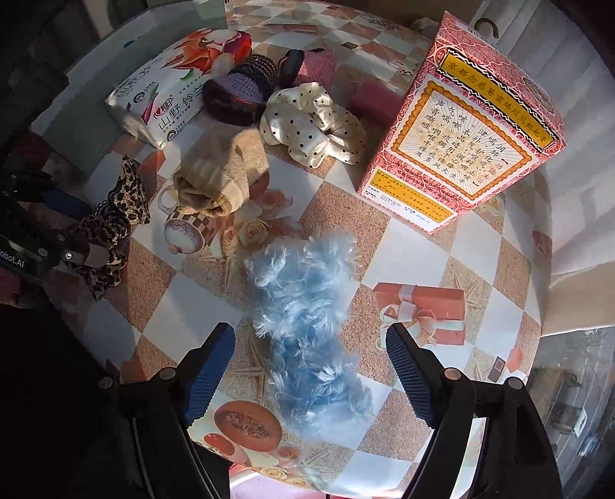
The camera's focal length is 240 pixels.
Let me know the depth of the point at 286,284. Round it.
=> 0.14 m
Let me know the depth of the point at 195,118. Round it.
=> 0.20 m
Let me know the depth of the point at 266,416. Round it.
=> 0.15 m
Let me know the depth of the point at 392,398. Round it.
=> 0.16 m
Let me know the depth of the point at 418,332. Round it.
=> 0.18 m
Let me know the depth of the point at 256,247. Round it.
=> 0.18 m
